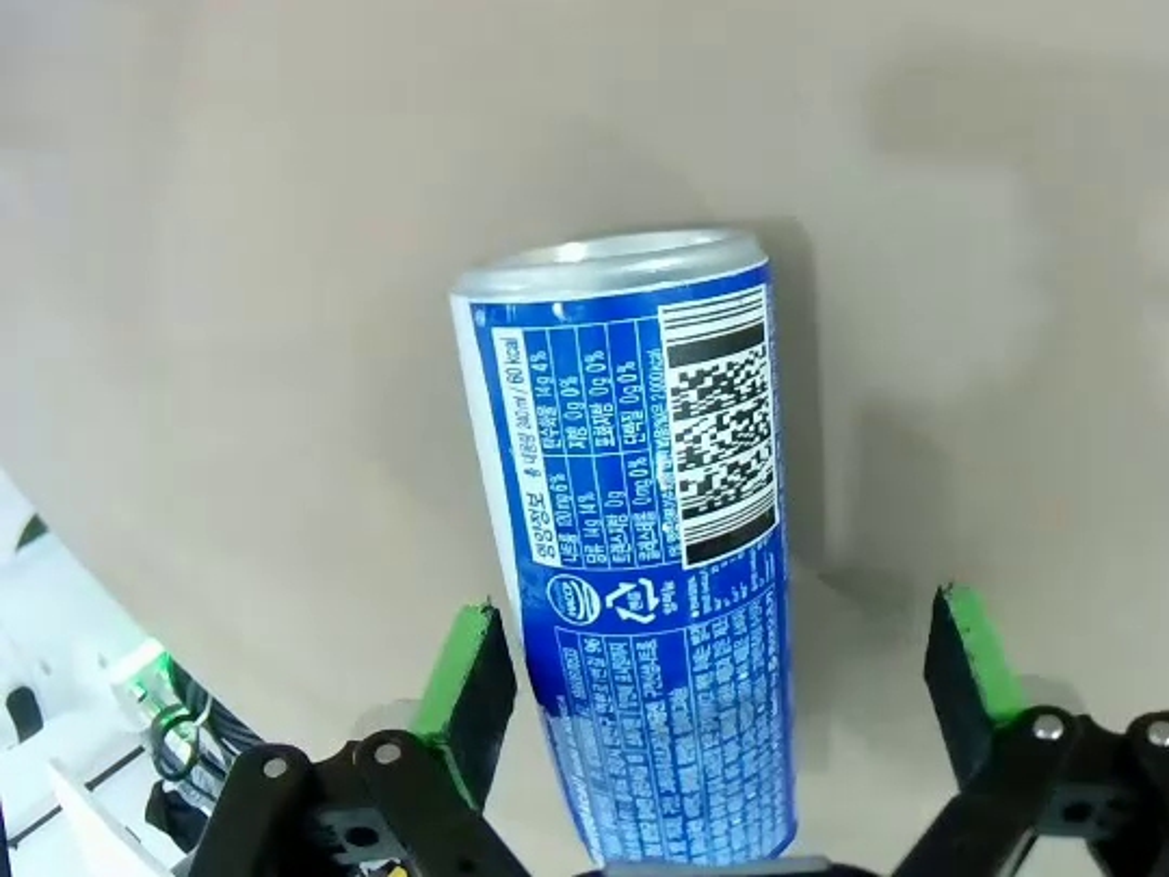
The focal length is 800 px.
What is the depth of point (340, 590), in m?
0.224
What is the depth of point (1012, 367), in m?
0.140
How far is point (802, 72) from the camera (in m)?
0.137
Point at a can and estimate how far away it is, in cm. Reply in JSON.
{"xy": [641, 577], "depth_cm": 12.4}
